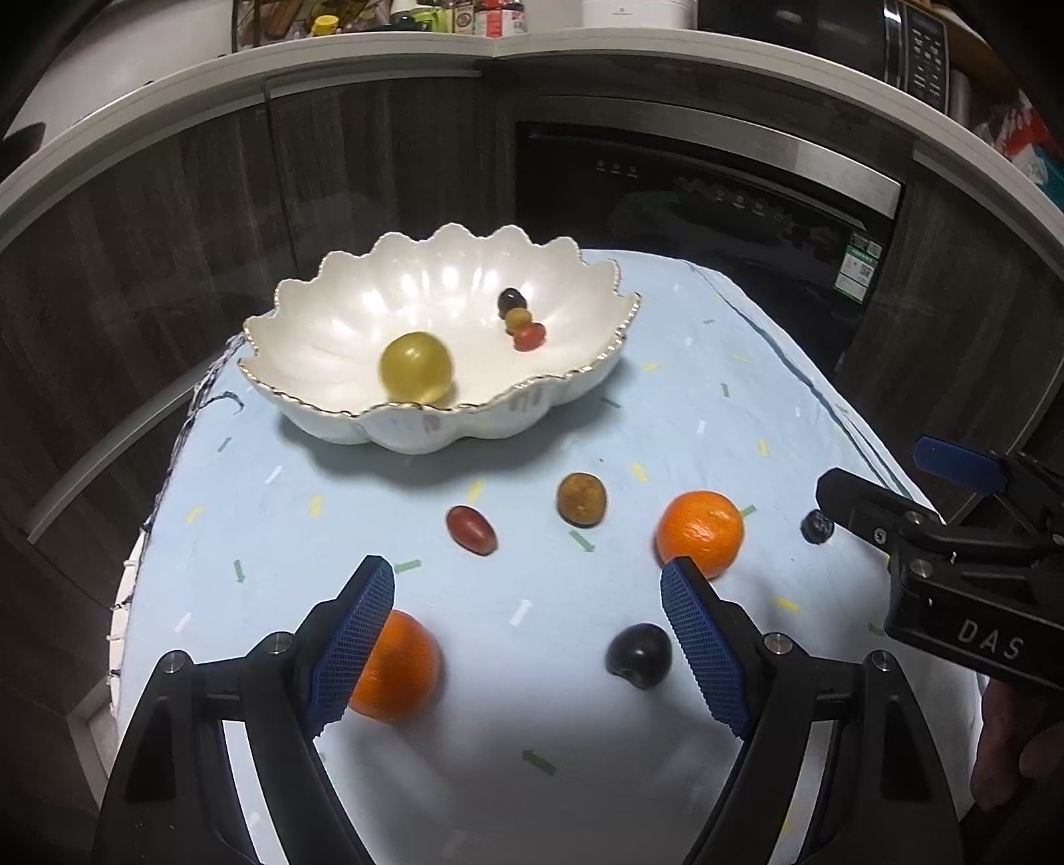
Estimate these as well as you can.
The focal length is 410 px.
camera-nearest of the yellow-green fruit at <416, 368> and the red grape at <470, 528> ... red grape
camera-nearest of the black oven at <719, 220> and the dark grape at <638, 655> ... dark grape
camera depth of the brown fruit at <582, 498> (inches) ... 8.0
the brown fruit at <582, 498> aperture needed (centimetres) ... 2.6
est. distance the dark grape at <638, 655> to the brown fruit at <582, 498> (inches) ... 3.3
